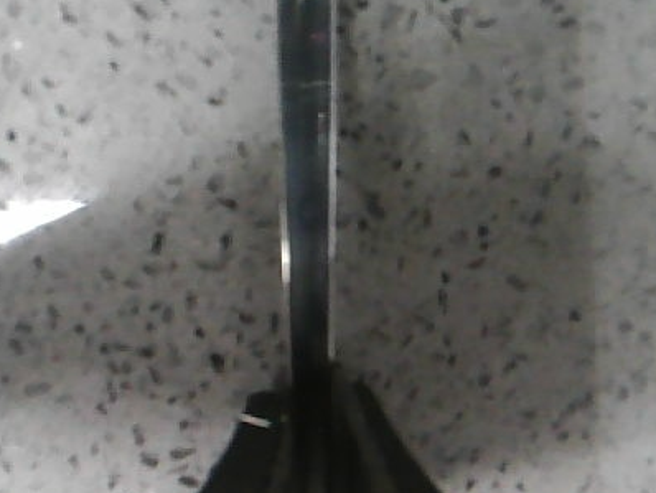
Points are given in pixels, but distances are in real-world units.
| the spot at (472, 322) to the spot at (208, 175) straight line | 47 millimeters |
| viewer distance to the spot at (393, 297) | 123 millimeters |
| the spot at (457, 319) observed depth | 126 millimeters |
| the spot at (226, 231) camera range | 117 millimeters |
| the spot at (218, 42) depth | 109 millimeters |
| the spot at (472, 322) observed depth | 127 millimeters |
